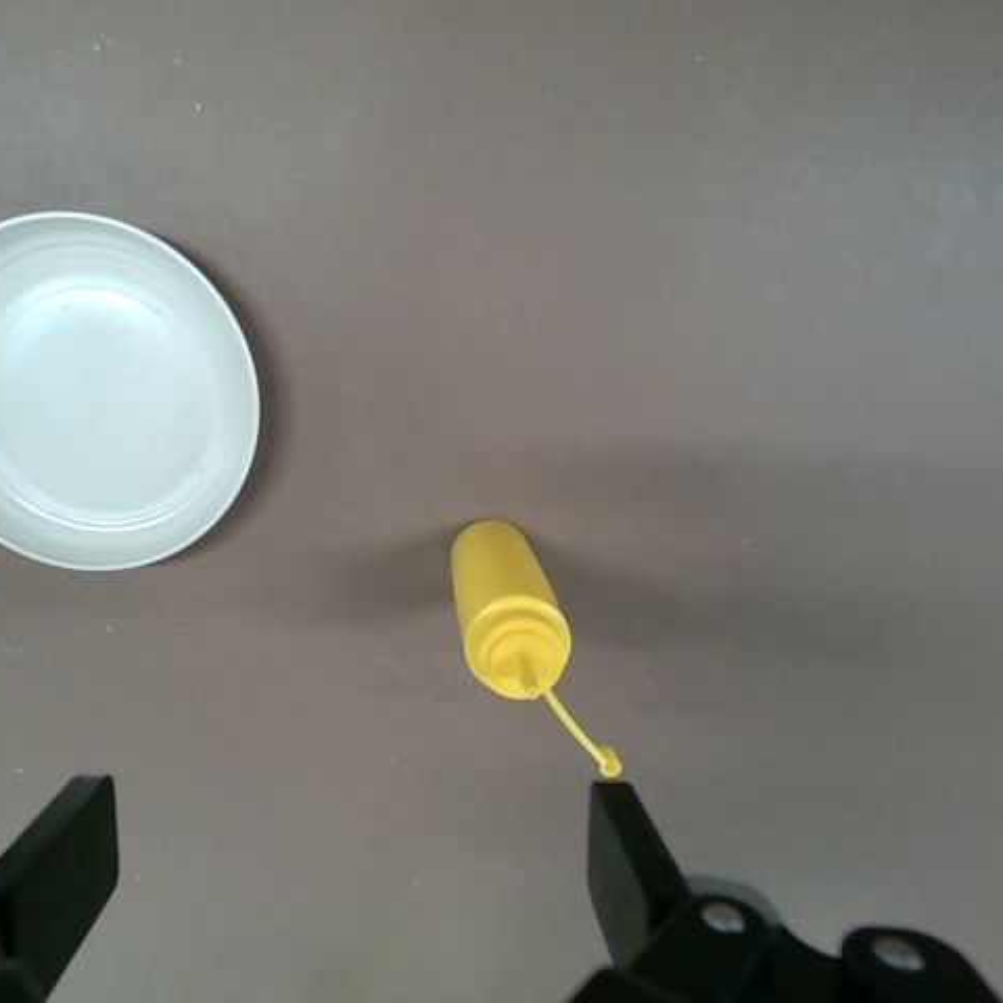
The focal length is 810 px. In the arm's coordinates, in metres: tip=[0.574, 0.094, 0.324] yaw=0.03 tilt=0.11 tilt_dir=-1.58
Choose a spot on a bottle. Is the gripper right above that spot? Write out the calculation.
Bottle: pixel (504, 604)
Where the gripper would land: (391, 480)
Error right in the image ~ 0.052 m
Error up in the image ~ -0.030 m
Image right, in the arm's axes = (cos(yaw), sin(yaw)) = (cos(0.03), sin(0.03)) = (1.000, 0.030)
Image up, in the arm's axes = (-sin(yaw), cos(yaw)) = (-0.030, 1.000)
Move = error right * image right + error up * image up = 0.052 * (1.000, 0.030) + (-0.030) * (-0.030, 1.000) = (0.053, -0.028) m
Target = tip + move = (0.574, 0.094) + (0.053, -0.028) = (0.627, 0.066) m
Distance to move = sqrt(0.053**2 + (-0.028)**2) = 0.060 m
Lined up (within 0.02 m)? 0.060 >= 0.02, so no
